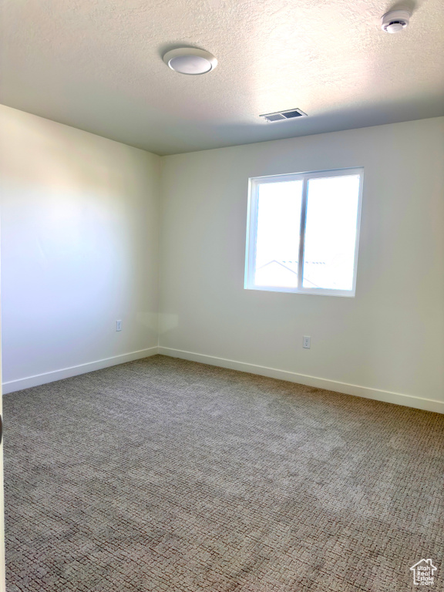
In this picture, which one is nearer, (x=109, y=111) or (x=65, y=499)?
(x=65, y=499)

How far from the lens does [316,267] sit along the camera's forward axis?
13.0ft

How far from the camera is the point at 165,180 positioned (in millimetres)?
4820

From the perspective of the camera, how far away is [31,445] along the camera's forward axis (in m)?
2.55

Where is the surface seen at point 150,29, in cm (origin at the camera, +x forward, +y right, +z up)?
(210, -37, 139)

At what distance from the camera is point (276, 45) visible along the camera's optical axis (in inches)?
87.0

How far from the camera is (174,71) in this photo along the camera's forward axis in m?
2.53

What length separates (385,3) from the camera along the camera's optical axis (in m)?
1.83

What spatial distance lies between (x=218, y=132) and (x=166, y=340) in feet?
8.14

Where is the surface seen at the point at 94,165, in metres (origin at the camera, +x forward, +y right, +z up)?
(4.04, -1.28, 1.31)

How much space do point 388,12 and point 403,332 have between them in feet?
7.92

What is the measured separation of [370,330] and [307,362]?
702mm

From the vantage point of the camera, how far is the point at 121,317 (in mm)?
4500

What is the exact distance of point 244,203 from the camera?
427cm

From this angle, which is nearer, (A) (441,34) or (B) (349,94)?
(A) (441,34)

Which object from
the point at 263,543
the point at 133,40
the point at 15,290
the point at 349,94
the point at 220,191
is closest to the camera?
the point at 263,543

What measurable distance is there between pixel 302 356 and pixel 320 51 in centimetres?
265

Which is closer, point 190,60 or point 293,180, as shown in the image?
point 190,60

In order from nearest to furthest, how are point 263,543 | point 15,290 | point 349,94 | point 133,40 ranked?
1. point 263,543
2. point 133,40
3. point 349,94
4. point 15,290

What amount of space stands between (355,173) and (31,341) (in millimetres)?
3326

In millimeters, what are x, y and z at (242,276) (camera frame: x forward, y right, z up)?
(4348, 221, 213)

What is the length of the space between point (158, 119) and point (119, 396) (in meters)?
2.42

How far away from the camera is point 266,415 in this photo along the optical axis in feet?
10.4
